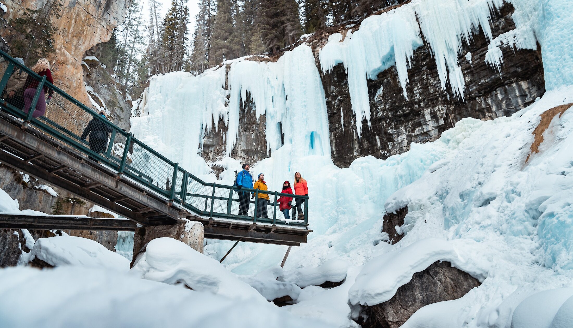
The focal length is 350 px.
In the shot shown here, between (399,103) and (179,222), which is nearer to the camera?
(179,222)

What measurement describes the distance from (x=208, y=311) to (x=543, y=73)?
1745cm

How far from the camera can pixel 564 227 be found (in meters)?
4.77

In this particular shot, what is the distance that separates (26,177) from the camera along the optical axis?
1346 cm

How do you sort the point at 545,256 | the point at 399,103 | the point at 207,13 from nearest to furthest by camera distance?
the point at 545,256, the point at 399,103, the point at 207,13

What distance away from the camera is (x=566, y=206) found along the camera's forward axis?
16.0ft

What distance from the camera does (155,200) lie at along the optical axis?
23.2ft

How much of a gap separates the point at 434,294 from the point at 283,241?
415 cm

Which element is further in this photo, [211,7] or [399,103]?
[211,7]

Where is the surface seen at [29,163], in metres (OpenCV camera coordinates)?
(-4.35, 0.00, 5.97)

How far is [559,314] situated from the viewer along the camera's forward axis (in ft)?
10.8

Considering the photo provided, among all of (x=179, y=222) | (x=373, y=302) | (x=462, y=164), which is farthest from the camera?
(x=462, y=164)

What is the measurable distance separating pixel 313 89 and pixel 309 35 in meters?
3.58

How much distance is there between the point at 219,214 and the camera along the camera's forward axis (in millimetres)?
8188

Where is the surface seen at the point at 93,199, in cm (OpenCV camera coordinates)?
(-386, 71, 704)

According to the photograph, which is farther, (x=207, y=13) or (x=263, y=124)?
(x=207, y=13)

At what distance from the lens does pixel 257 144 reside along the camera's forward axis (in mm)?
22422

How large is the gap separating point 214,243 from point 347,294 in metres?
13.1

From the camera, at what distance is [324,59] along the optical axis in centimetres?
1978

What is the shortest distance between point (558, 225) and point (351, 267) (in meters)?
5.15

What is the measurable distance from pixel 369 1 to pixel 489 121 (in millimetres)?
11852

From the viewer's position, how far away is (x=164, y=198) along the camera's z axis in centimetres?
717

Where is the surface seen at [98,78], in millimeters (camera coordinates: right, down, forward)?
(-12555, -5698, 23609)
